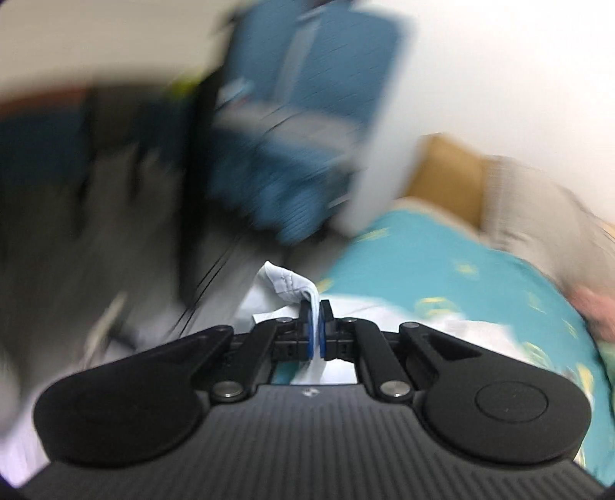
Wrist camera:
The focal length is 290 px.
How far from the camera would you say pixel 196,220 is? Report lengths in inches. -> 22.2 inches
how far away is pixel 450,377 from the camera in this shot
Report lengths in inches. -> 2.3 inches
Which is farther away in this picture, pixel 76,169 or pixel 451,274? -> pixel 76,169
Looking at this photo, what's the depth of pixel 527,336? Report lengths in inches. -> 14.3 inches
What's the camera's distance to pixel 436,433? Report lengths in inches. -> 1.7 inches
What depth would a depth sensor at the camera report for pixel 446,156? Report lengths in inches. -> 30.1 inches
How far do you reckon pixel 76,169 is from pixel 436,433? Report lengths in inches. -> 38.4 inches
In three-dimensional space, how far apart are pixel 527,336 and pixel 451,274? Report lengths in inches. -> 7.3 inches
